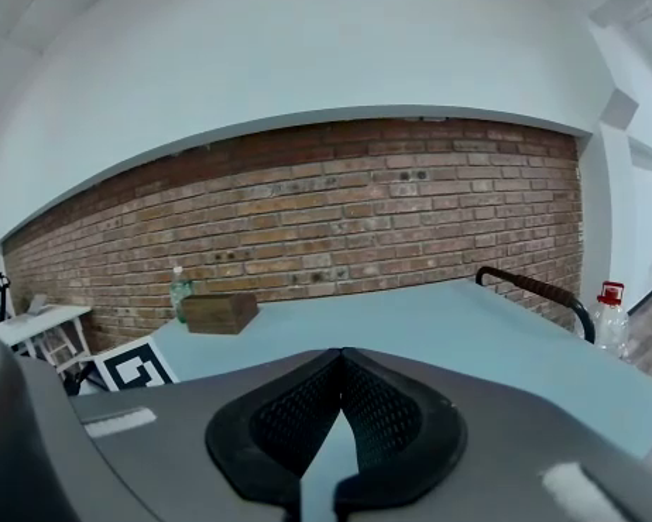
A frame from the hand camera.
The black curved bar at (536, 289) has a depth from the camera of 41.4 centimetres.
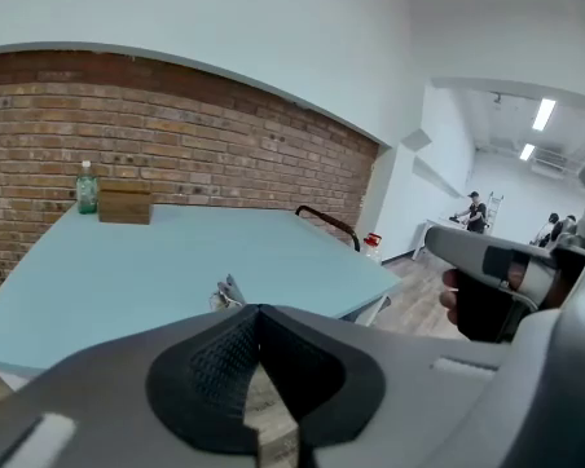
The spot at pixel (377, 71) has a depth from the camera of 107.6 centimetres.
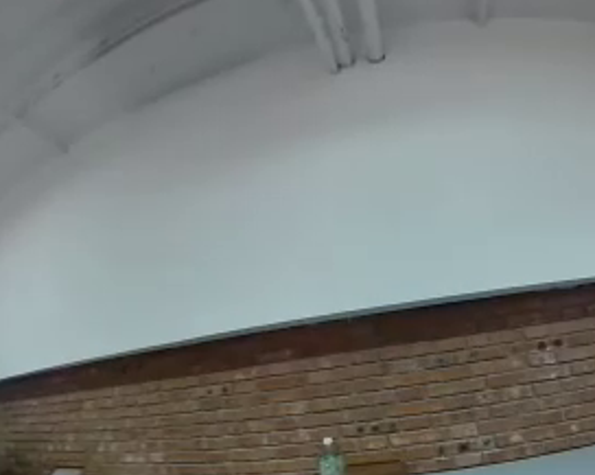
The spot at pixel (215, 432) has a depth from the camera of 132.4 centimetres.
